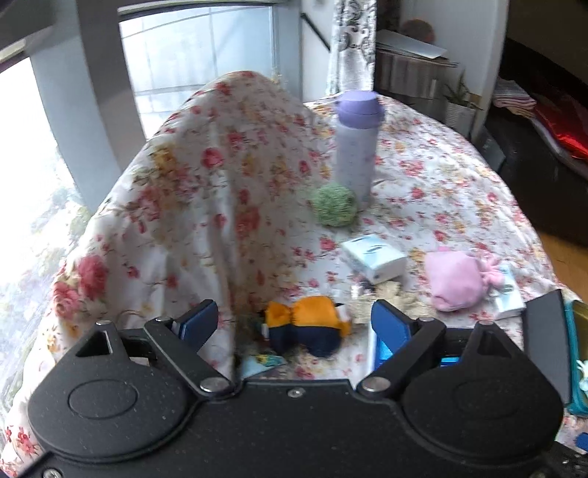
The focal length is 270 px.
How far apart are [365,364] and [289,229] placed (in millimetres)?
193

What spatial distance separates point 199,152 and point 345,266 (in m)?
0.23

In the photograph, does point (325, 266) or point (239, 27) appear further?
point (239, 27)

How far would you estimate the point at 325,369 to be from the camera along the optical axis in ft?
0.86

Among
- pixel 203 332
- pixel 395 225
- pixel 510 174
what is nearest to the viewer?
pixel 203 332

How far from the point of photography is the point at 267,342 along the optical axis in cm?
26.1

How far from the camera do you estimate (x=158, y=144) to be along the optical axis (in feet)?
0.67

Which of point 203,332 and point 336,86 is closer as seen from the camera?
point 203,332

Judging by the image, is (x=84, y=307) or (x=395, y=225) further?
(x=395, y=225)

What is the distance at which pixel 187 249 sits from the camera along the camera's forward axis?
0.671 ft

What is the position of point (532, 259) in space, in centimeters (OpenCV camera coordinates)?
(41.7, 3.6, 35.1)

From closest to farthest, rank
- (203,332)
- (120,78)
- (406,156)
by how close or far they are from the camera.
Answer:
(203,332), (120,78), (406,156)

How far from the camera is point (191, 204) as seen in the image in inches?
8.58

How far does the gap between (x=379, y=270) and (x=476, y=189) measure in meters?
0.34

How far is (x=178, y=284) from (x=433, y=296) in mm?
270

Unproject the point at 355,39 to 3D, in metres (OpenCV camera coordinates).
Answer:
(0.199, -0.672, 0.727)

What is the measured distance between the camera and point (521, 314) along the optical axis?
10.82 inches

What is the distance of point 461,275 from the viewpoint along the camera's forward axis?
0.911 ft

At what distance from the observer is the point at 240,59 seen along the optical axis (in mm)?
1140

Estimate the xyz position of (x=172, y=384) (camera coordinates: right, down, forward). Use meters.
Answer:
(-0.030, 0.035, 0.055)

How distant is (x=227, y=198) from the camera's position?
0.24m

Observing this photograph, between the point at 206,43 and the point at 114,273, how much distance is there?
4.668ft

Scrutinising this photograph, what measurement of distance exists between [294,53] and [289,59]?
0.128 ft
